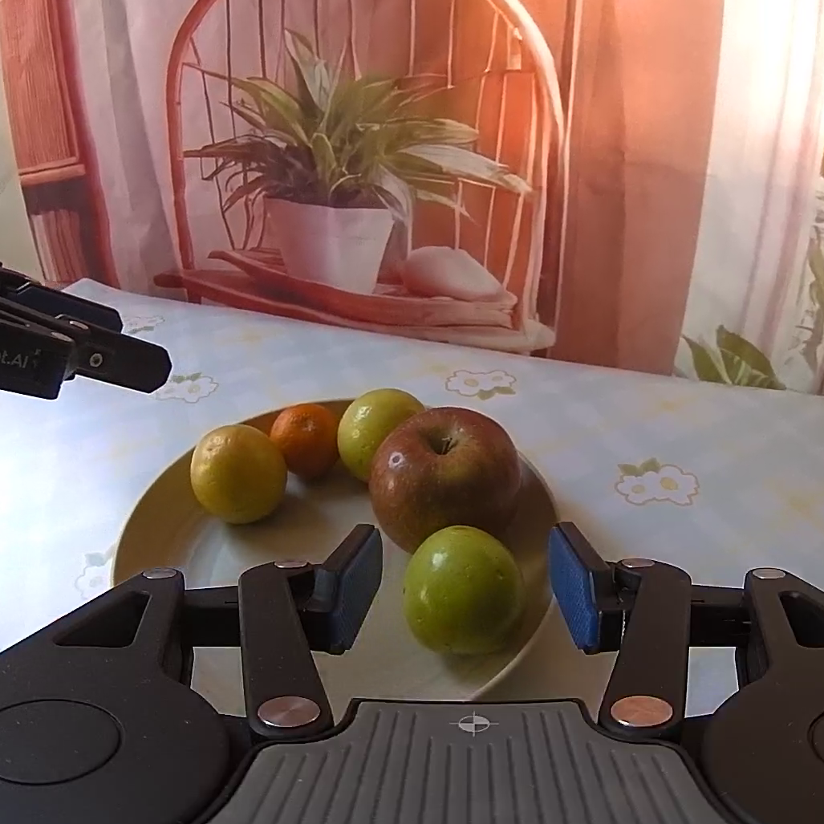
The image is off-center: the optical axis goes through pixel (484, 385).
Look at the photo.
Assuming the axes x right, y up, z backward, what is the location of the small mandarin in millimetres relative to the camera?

(-80, -20, -290)

